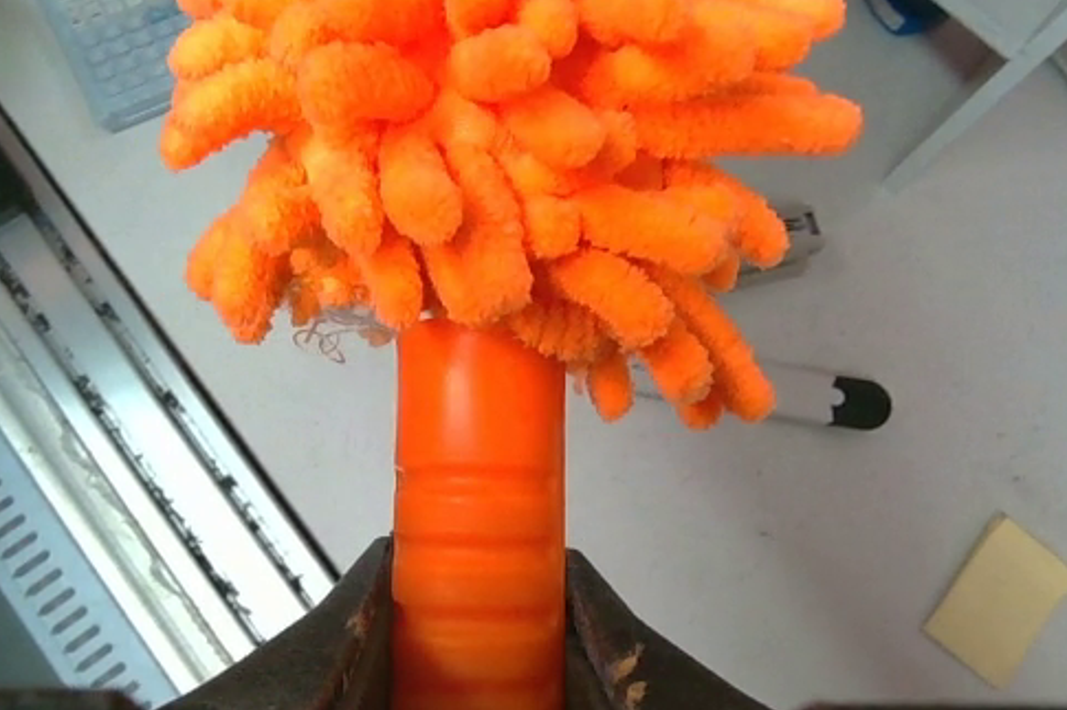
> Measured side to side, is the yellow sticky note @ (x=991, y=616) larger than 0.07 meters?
no
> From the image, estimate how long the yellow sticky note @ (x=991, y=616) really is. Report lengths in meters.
approximately 0.08 meters
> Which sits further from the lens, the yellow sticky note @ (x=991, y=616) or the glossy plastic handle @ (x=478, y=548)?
the yellow sticky note
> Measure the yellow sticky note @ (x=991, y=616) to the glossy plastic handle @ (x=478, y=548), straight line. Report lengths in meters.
approximately 0.44 meters
